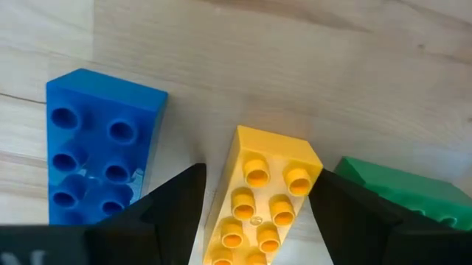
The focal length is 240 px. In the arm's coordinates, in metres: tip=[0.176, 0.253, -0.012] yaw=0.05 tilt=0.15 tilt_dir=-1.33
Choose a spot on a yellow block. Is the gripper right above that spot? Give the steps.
Yellow block: at (274, 166)
Where the gripper would land: (258, 170)
Error right in the picture: about 0.003 m
Error up in the picture: about 0.018 m
Picture right, in the arm's axes = (cos(yaw), sin(yaw)) = (cos(0.05), sin(0.05)) = (0.999, 0.050)
Picture up, in the arm's axes = (-sin(yaw), cos(yaw)) = (-0.050, 0.999)
Move = error right * picture right + error up * picture up = 0.003 * (0.999, 0.050) + 0.018 * (-0.050, 0.999) = (0.002, 0.018) m
Target = tip + move = (0.176, 0.253) + (0.002, 0.018) = (0.178, 0.271) m
Length of the move = sqrt(0.002^2 + 0.018^2) = 0.018 m
Lined up (within 0.02 m)? 0.018 < 0.02, so yes
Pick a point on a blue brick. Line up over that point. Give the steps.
Blue brick: at (105, 110)
Where the gripper would land: (258, 170)
Error right in the picture: about -0.050 m
Error up in the picture: about 0.041 m
Picture right, in the arm's axes = (cos(yaw), sin(yaw)) = (cos(0.05), sin(0.05)) = (0.999, 0.050)
Picture up, in the arm's axes = (-sin(yaw), cos(yaw)) = (-0.050, 0.999)
Move = error right * picture right + error up * picture up = -0.050 * (0.999, 0.050) + 0.041 * (-0.050, 0.999) = (-0.052, 0.038) m
Target = tip + move = (0.176, 0.253) + (-0.052, 0.038) = (0.124, 0.291) m
Length of the move = sqrt((-0.052)^2 + 0.038^2) = 0.064 m
Lined up before the move (within 0.02 m)? 0.064 >= 0.02, so no
